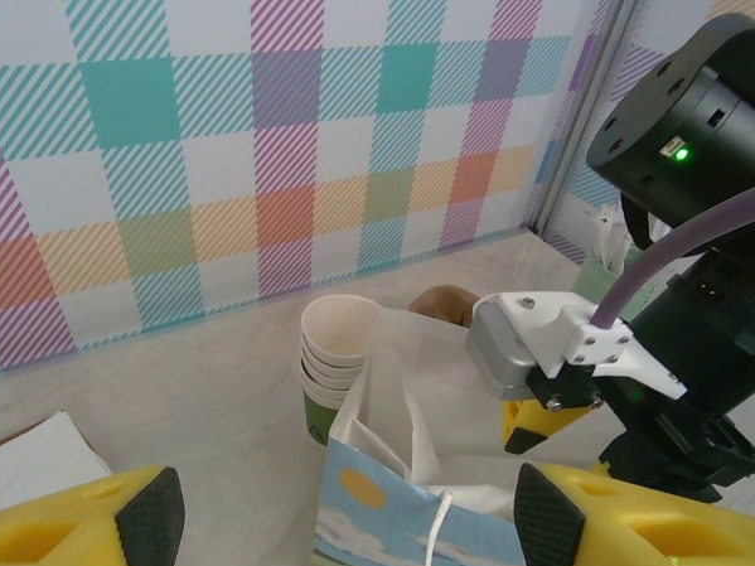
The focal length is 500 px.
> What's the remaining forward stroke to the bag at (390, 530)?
Roughly 0.135 metres.
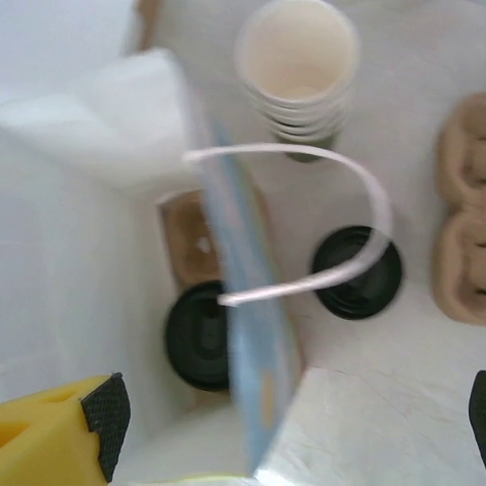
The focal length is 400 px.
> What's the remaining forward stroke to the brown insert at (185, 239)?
Roughly 0.316 metres.
